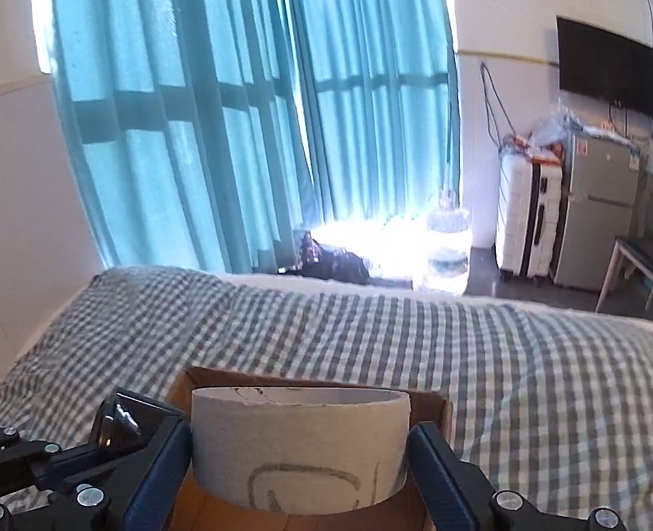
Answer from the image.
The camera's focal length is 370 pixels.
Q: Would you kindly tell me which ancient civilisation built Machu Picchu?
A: The Inca
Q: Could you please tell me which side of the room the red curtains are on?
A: The curtains are blue-green, towards the left.
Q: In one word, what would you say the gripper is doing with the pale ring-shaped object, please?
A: Holding
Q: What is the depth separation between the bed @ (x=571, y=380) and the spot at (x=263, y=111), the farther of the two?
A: around 140.2 centimeters
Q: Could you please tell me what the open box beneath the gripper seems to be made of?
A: It seems to be made of brown cardboard.
